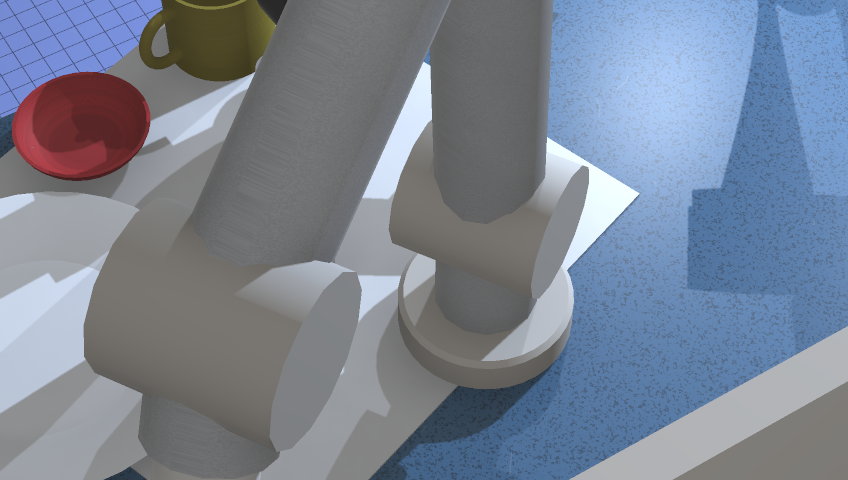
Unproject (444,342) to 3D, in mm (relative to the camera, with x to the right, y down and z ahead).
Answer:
(15, 73, 1401)

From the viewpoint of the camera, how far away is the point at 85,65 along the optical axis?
262.7cm

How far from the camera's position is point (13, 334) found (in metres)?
1.442

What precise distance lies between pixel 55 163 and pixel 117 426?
0.833 ft

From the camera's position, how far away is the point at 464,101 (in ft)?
3.915

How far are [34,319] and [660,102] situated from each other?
527 millimetres

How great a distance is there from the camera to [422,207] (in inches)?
51.58

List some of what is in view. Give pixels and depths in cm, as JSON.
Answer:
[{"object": "mug", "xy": [209, 37], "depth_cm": 155.3}]

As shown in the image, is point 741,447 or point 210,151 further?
point 210,151

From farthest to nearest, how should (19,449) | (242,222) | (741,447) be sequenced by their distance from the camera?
(19,449) > (242,222) > (741,447)

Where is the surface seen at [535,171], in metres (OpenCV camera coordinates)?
(0.072, -0.044, 1.271)

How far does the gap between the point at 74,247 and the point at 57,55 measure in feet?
3.943

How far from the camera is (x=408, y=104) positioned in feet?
5.186

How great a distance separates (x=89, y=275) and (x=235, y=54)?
0.225 meters

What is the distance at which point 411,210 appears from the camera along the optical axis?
131.3cm

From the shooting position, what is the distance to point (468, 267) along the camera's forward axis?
1.327 m

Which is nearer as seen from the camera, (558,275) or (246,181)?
(246,181)

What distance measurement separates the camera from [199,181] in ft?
5.030
